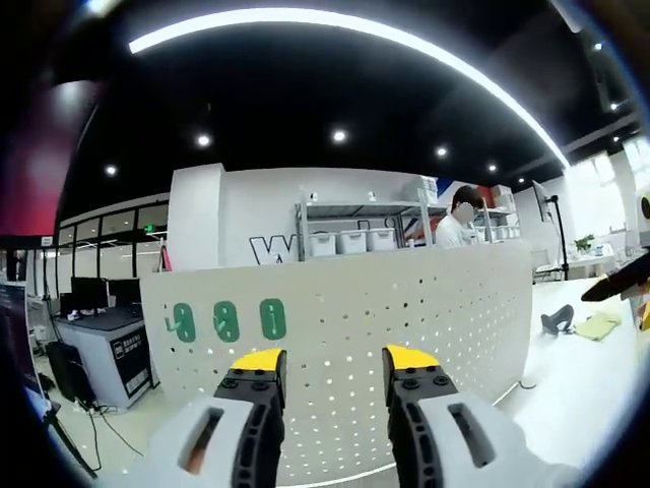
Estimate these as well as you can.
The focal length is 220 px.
Input: the depth at the spot at (165, 244), in m?
Output: 1.98
Input: distance from camera to the spot at (363, 179), in m?
Output: 3.06
Input: distance camera the spot at (368, 277)
(in m)
Output: 0.24
Input: Is the spot at (190, 140) or is the spot at (342, 292) the farther one from the camera?
Output: spot at (190, 140)
Input: Compute the depth of the spot at (373, 218) in camera coordinates. (in m)
Output: 2.97
